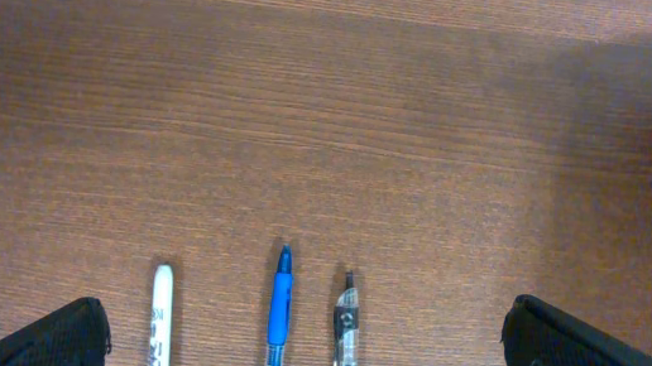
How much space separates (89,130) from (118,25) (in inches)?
3.16

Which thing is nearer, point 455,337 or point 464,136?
point 455,337

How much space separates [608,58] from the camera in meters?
0.30

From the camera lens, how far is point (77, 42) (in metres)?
0.28

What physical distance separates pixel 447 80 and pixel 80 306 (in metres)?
0.27

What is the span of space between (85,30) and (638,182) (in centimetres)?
40.0

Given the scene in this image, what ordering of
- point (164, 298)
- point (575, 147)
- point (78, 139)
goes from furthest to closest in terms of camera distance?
point (575, 147), point (78, 139), point (164, 298)

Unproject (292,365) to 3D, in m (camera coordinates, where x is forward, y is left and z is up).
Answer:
(0.245, 0.020, -0.109)

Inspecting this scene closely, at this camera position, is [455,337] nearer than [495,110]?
Yes

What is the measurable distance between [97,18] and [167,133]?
104 millimetres

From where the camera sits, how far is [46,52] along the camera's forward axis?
0.28 metres

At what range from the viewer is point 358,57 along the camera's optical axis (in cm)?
29.1

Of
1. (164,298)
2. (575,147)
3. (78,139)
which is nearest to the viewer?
(164,298)

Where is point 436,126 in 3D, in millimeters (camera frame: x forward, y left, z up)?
(284, -76, 39)

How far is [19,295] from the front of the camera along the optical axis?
0.796 feet

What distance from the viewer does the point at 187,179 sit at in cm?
26.5

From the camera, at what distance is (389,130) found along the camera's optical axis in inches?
11.06

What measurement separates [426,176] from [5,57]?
0.990 ft

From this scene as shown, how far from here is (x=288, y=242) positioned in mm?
260

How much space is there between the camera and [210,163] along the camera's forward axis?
268 mm

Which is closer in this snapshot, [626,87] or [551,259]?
[551,259]

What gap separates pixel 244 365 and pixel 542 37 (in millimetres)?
307

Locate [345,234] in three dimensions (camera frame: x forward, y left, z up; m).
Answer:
(0.264, -0.012, -0.033)
